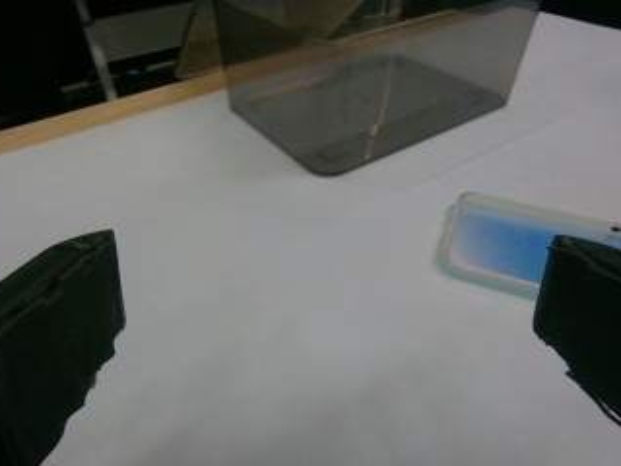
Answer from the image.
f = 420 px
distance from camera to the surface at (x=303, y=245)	25.9 cm
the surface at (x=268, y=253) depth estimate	25.4 cm
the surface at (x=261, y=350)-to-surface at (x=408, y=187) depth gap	10.0 cm
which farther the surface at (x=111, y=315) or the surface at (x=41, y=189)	The surface at (x=41, y=189)
